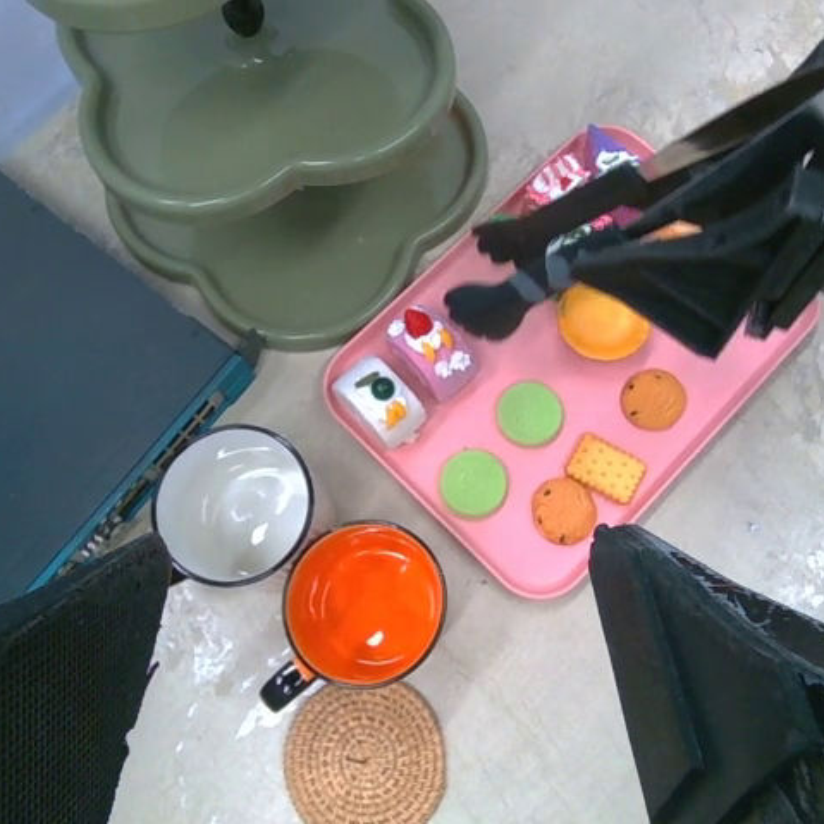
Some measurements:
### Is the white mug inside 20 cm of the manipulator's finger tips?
No.

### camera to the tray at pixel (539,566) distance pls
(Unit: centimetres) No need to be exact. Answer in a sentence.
Seen from the camera, the tray at pixel (539,566) lies at a depth of 48 cm.

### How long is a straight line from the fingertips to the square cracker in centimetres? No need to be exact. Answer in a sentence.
The Euclidean distance from the gripper fingertips to the square cracker is 36 cm.

